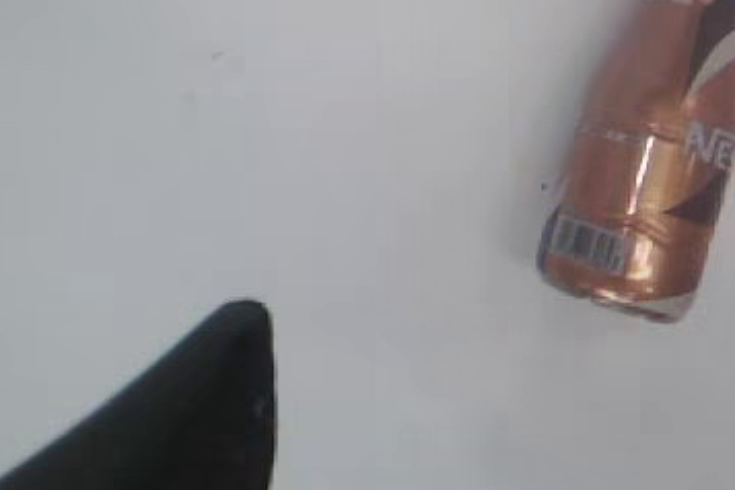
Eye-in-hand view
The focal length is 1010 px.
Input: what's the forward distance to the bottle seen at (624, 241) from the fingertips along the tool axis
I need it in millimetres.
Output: 194 mm
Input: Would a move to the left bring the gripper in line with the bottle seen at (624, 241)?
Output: no
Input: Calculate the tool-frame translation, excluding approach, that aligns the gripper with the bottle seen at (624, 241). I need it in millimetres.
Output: right by 34 mm, then down by 89 mm
